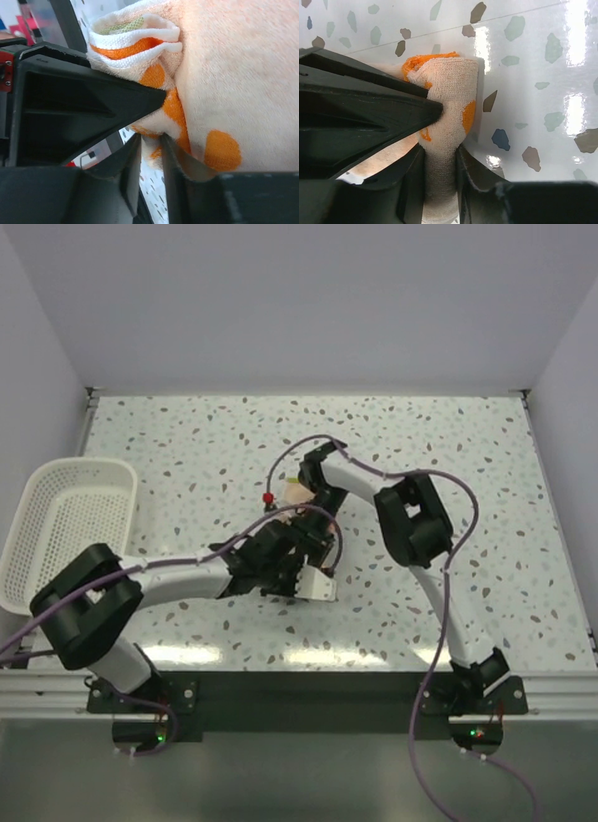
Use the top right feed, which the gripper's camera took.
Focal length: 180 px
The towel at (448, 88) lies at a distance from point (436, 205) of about eight centimetres.
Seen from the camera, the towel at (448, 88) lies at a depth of twelve centimetres.
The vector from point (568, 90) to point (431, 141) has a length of nine centimetres.
